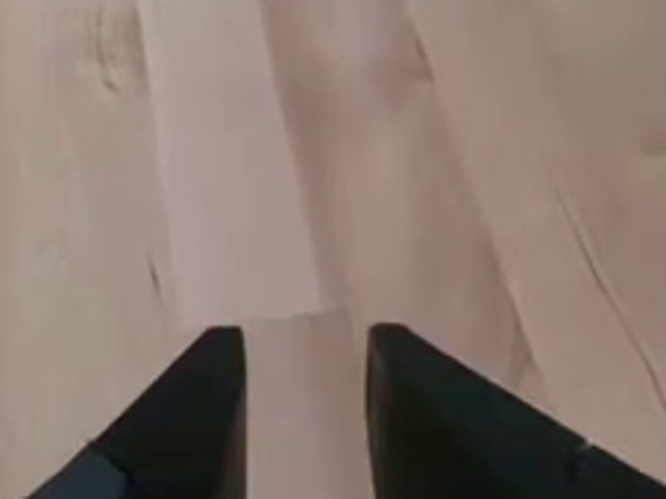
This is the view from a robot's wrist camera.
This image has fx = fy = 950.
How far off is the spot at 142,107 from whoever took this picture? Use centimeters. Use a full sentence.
In camera coordinates, the spot at 142,107 has a depth of 30.2 centimeters.
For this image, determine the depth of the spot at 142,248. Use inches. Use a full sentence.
The z-distance from the camera to the spot at 142,248 is 10.8 inches.
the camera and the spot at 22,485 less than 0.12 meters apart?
no
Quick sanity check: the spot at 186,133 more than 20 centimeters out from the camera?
yes
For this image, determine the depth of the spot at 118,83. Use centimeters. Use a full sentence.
From the viewpoint of this photo, the spot at 118,83 is 30.7 centimeters away.
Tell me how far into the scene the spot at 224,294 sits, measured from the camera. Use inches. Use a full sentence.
The camera is separated from the spot at 224,294 by 10.6 inches.
